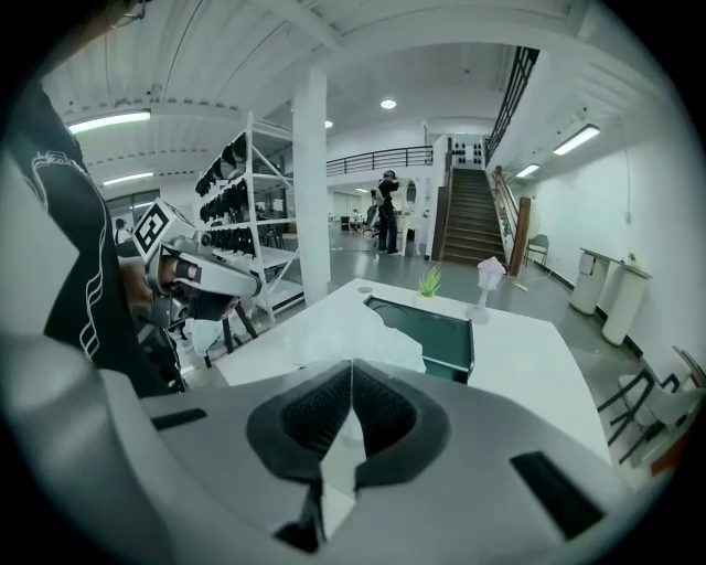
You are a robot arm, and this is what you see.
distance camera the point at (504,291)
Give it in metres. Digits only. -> 1.64
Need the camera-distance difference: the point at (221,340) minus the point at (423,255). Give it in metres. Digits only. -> -2.30
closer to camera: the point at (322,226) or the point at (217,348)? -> point at (217,348)
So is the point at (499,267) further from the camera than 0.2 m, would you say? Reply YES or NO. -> YES.
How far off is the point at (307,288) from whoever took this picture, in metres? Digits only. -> 1.79
